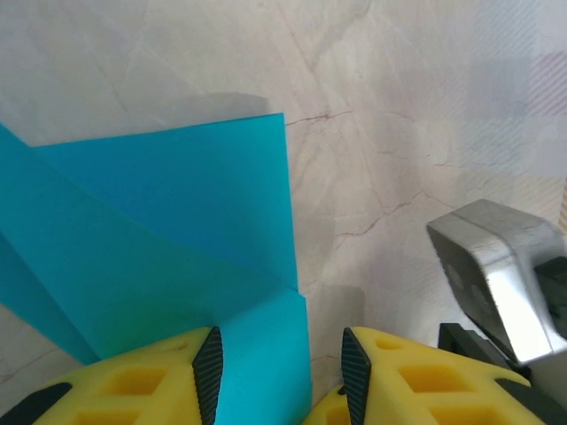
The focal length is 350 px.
From the camera, how far is the spot at pixel (144, 64)? Answer: Approx. 76 mm.
From the camera, how far is the spot at pixel (379, 151)? Answer: Approx. 144 mm.
From the camera, how far is the spot at pixel (249, 191)? Answer: Approx. 99 mm.
From the camera, how far is the spot at pixel (31, 247)? Answer: Approx. 66 mm.
From the camera, how far is the spot at pixel (351, 267)? Answer: Approx. 143 mm.
